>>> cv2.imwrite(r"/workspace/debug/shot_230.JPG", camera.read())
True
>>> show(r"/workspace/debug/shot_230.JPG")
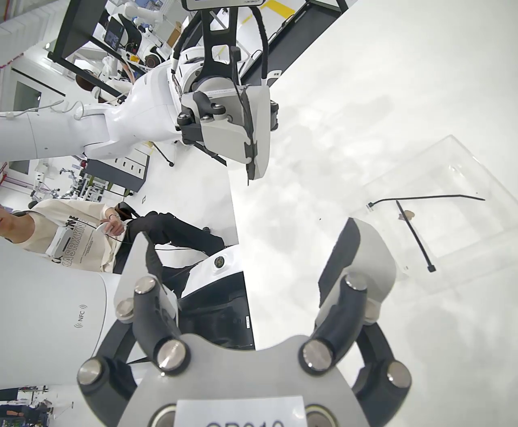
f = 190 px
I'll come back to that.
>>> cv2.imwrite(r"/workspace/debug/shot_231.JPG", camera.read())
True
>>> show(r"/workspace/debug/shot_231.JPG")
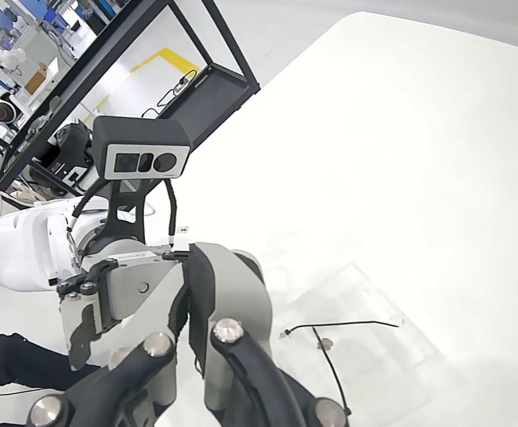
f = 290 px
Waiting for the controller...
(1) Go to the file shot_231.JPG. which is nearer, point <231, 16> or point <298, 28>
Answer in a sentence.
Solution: It looks like point <298, 28> is nearer.
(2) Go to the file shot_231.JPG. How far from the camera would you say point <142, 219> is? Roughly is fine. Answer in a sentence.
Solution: Its depth is about 27 centimeters.
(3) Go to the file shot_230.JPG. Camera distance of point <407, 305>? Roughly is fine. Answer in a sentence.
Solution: It's roughly 18 centimeters from the lens.
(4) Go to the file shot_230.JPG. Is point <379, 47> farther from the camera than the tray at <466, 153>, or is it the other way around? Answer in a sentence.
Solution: Point <379, 47> is further away.
